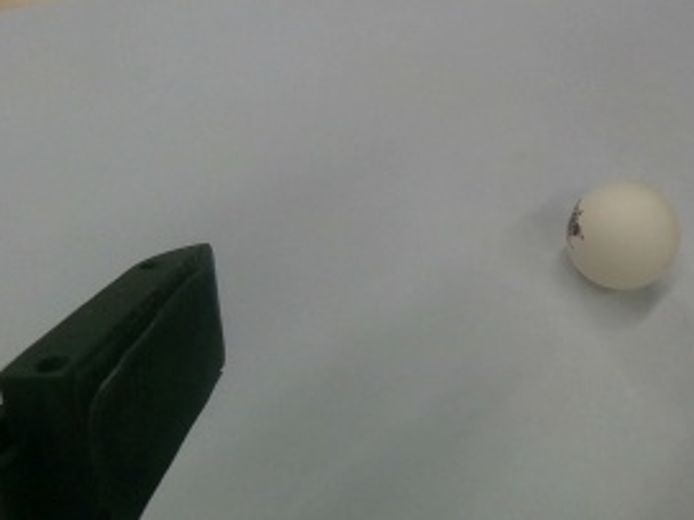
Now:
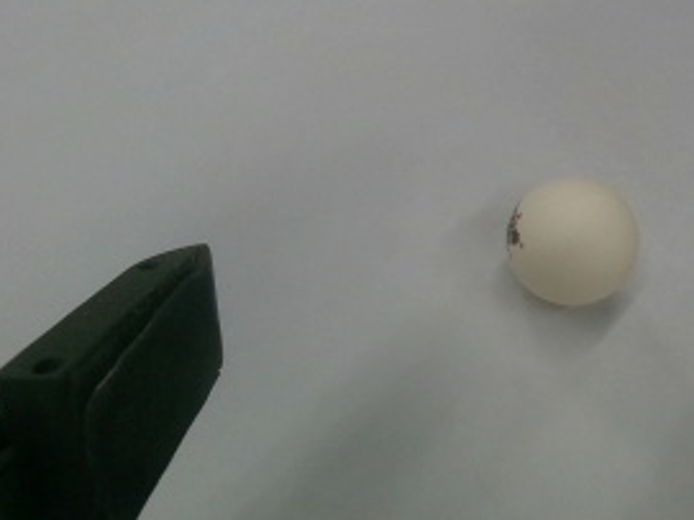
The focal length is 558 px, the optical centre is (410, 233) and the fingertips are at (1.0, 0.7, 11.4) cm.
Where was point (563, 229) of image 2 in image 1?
[617, 225]
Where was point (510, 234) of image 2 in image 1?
[572, 227]
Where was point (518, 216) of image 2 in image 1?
[579, 212]
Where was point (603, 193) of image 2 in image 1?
[649, 196]
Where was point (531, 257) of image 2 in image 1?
[589, 247]
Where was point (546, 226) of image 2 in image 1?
[603, 221]
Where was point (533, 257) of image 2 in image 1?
[591, 247]
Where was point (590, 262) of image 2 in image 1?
[637, 253]
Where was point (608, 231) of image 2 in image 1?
[653, 228]
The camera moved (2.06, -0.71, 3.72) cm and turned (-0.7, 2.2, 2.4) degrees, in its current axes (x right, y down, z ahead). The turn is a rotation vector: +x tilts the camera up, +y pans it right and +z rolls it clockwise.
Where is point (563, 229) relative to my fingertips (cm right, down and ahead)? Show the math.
Same point in image 1: (617, 225)
Lens distortion: small
Without the rotation = (617, 225) rotated by (0.7, -2.2, -2.4) degrees = (592, 210)
Parallax in x = 592 - 563 = 29 px
Pixels from centre = 592 - 410 = 182 px
Depth = (focal length * move right - pixels from centre * move ahead) / parallax = (558 * 2.06 - 182 * 3.72) / 29 = (1149.48 - 677.04) / 29 = 472.44 / 29 = 16.3 cm
Right of the camera = (x - centre x) * depth / focal length = (563 - 410) * 16.3 / 558 = 4.5 cm
Down from the camera = (y - centre y) * depth / focal length = (229 - 233) * 16.3 / 558 = -0.1 cm
From the fingertips = (right, down, depth) - fingertips = (4.5, -0.1, 16.3) - (1.0, 0.7, 11.4) = (3.5, -0.8, 4.9) cm
Between the fingers? no
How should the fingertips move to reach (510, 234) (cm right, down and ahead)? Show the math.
Same point in image 1: (572, 227)
Lens distortion: small
Without the rotation = (572, 227) rotated by (0.7, -2.2, -2.4) degrees = (549, 214)
Parallax in x = 549 - 510 = 39 px
Pixels from centre = 549 - 410 = 139 px
Depth = (focal length * move right - pixels from centre * move ahead) / parallax = (558 * 2.06 - 139 * 3.72) / 39 = (1149.48 - 517.08) / 39 = 632.4 / 39 = 16.2 cm
Right of the camera = (x - centre x) * depth / focal length = (510 - 410) * 16.2 / 558 = 2.9 cm
Down from the camera = (y - centre y) * depth / focal length = (234 - 233) * 16.2 / 558 = 0.0 cm
From the fingertips = (right, down, depth) - fingertips = (2.9, 0.0, 16.2) - (1.0, 0.7, 11.4) = (1.9, -0.7, 4.8) cm
Between the fingers? no
